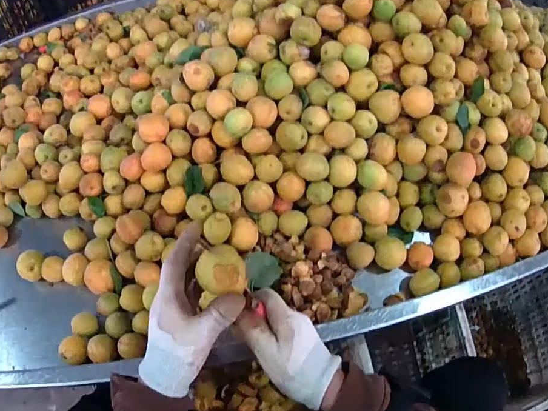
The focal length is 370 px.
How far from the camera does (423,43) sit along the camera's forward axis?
0.50 metres

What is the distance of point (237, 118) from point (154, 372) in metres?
0.37

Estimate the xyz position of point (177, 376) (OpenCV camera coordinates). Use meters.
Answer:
(-0.087, 0.158, 0.310)

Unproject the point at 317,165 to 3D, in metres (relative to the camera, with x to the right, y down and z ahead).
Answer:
(0.062, -0.057, 0.528)

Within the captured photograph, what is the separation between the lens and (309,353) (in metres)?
0.33

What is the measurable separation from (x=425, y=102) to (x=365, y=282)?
0.29 m

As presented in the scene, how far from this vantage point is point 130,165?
56.2 cm

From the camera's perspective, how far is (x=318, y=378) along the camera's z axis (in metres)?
0.31

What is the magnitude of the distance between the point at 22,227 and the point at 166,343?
1.545 feet

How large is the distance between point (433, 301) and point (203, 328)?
325 mm

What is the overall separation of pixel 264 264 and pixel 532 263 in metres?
0.45

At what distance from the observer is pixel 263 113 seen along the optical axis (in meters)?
0.55

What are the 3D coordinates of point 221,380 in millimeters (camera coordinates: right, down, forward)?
(-114, 394, 773)

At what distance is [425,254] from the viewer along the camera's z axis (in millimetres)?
528

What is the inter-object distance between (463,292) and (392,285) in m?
0.11

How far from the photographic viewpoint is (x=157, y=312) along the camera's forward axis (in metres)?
0.32

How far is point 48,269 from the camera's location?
50.1cm

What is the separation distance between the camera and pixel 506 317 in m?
0.91
